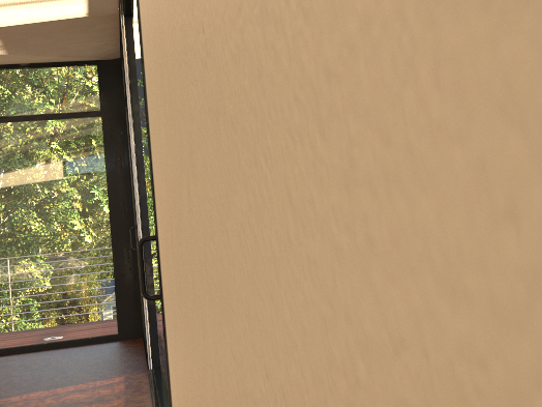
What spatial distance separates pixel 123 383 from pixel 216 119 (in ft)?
19.3

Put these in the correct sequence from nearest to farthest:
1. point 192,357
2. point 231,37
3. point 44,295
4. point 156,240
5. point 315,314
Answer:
1. point 315,314
2. point 231,37
3. point 192,357
4. point 156,240
5. point 44,295

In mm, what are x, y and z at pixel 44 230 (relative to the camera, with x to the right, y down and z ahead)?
(-1939, 223, 8265)

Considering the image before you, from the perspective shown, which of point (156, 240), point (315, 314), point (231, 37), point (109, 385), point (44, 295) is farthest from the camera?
point (44, 295)

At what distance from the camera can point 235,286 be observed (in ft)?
1.44

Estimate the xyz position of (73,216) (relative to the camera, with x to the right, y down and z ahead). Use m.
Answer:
(-1.71, 0.11, 8.30)

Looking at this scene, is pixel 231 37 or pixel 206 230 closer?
pixel 231 37

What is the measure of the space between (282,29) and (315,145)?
0.05 m

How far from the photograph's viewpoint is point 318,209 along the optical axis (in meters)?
0.23

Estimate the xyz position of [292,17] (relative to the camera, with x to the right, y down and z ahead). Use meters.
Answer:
(0.01, -0.05, 0.24)

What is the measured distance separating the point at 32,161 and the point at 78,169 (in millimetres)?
383

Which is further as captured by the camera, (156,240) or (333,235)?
(156,240)

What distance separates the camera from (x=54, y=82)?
8298 mm

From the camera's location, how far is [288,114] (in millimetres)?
264

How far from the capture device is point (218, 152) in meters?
0.46

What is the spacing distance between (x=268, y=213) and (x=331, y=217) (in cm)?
10

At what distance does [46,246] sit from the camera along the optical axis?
8.26 m

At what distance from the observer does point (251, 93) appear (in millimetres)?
332

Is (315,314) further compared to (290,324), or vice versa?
(290,324)

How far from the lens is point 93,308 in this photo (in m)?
8.32

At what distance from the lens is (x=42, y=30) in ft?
21.5

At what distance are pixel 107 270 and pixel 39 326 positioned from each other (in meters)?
0.72
